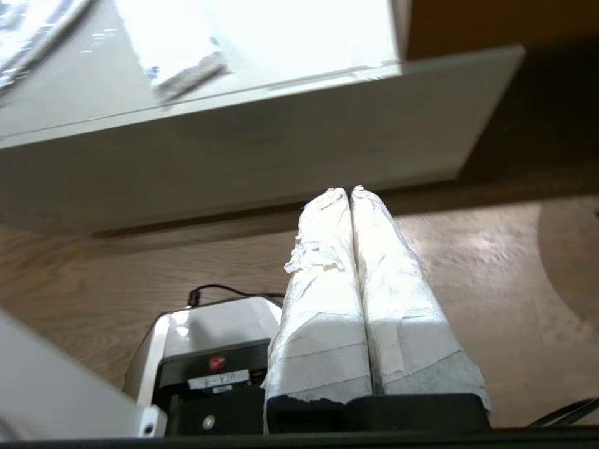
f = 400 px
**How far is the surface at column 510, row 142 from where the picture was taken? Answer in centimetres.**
107.7 centimetres

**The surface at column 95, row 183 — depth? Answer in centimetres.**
78.8 centimetres

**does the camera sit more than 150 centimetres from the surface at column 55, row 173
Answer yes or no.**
No

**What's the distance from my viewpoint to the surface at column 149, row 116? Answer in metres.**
0.575 metres

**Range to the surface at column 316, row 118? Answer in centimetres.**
61.0 centimetres

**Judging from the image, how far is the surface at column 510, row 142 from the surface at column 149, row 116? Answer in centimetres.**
94.5 centimetres

